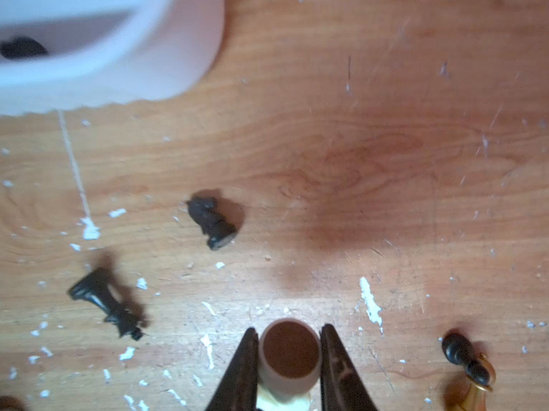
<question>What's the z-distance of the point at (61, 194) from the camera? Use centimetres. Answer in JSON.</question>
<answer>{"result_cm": 15.8}</answer>
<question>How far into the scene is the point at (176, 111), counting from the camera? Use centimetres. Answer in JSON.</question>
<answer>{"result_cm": 14.5}</answer>
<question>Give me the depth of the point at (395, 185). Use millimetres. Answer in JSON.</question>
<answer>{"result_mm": 134}</answer>
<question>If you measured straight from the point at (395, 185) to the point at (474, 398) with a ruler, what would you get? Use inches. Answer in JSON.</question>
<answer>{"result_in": 4.6}</answer>
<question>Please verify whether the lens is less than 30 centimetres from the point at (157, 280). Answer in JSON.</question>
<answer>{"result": true}</answer>
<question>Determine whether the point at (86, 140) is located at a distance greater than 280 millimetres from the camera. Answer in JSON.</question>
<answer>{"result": false}</answer>
